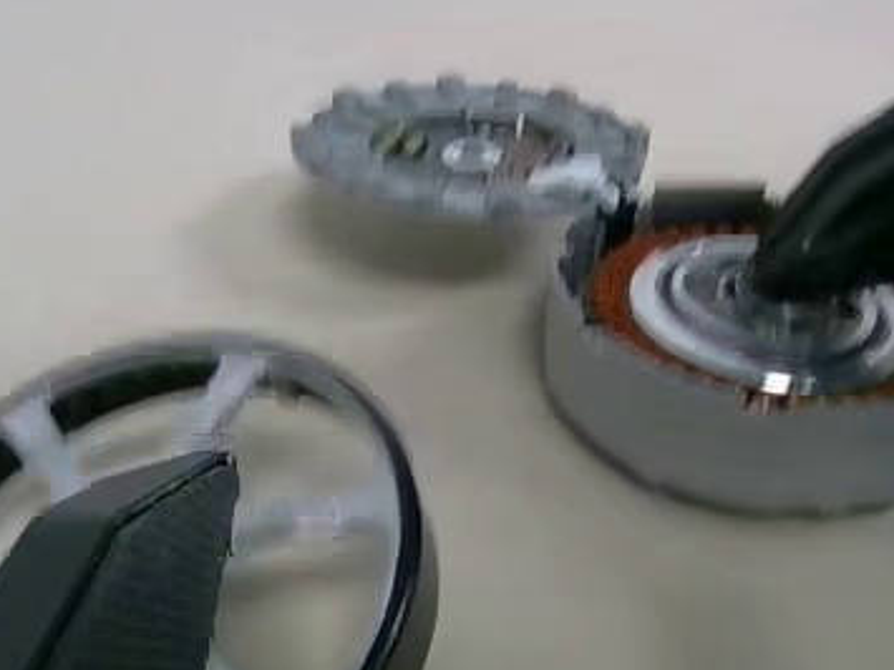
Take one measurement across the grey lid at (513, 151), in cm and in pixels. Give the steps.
Actual size: about 8.6 cm
Endpoints: (293, 133), (644, 163)
Apparent size = sqrt((644 - 293)^2 + (163 - 133)^2) = 352 px
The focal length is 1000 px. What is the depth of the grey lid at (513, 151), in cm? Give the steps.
Depth = focal length * actual size / apparent size = 1000 * 8.6 / 352 = 24.4 cm
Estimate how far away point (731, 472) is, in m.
0.175
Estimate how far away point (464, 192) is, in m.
0.221
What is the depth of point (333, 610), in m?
0.159
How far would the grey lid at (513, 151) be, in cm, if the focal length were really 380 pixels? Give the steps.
Depth = focal length * actual size / apparent size = 380 * 8.6 / 352 = 9.3 cm
